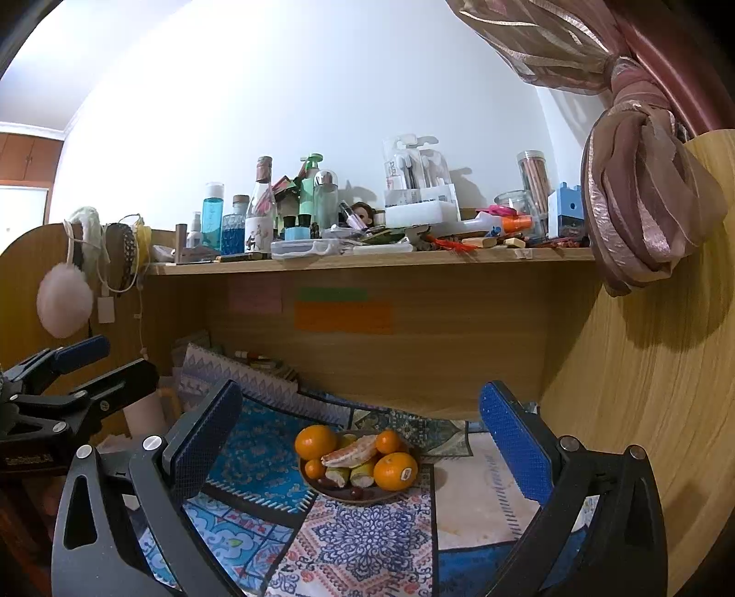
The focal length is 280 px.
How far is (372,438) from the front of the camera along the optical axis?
0.404m

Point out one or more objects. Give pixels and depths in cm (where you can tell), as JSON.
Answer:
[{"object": "white pompom", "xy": [62, 294]}, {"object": "pomelo wedge", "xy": [350, 450], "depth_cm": 37.9}]

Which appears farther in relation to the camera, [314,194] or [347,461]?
[314,194]

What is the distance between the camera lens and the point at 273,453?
1.428ft

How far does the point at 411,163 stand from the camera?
451 mm

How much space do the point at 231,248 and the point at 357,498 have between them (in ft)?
1.375

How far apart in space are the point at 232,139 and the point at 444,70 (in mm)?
555

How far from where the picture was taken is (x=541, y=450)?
6.1cm

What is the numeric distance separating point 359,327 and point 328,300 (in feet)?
0.267

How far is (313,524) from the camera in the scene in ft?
0.921

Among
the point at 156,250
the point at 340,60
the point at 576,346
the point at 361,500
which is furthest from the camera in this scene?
the point at 340,60

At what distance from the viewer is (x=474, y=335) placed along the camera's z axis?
506mm

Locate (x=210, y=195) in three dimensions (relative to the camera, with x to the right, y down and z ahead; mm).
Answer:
(-300, -217, 484)

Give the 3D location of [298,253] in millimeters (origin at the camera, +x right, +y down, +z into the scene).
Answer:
(-74, -61, 333)

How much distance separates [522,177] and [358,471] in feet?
1.815

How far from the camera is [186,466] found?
6.1 centimetres

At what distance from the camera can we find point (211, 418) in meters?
0.080

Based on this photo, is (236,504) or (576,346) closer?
(236,504)
